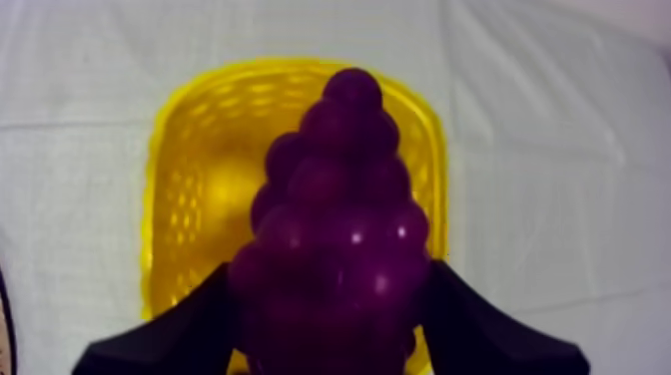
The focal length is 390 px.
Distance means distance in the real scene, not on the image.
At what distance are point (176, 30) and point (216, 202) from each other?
167 millimetres

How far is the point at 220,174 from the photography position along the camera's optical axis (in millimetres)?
295

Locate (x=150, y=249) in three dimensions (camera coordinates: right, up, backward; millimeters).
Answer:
(-102, -32, -182)

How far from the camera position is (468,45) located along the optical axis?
14.50 inches

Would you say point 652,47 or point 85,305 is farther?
point 652,47

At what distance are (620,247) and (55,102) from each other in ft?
2.089

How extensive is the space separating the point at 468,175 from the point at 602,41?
31.0 centimetres

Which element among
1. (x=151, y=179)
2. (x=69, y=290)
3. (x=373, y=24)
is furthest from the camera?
(x=373, y=24)

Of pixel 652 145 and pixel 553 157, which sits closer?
pixel 553 157

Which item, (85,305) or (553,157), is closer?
(85,305)

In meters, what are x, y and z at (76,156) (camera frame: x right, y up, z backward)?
(-0.238, 0.029, -0.282)

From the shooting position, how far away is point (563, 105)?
0.387 m

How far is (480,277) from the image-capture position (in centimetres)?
34.4

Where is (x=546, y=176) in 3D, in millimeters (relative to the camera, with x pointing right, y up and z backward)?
(211, 14, -371)

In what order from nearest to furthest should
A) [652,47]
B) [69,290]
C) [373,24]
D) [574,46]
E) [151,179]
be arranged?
[151,179]
[69,290]
[373,24]
[574,46]
[652,47]

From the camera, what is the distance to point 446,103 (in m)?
0.355

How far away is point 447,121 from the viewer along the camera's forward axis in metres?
0.353

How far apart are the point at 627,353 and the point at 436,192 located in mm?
401

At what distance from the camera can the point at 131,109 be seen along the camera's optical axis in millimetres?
296

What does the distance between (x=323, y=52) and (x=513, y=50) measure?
21.2 centimetres

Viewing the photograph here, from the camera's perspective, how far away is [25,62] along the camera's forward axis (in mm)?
275

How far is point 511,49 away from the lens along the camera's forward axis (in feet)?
1.247

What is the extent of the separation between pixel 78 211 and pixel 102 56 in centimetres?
14.4
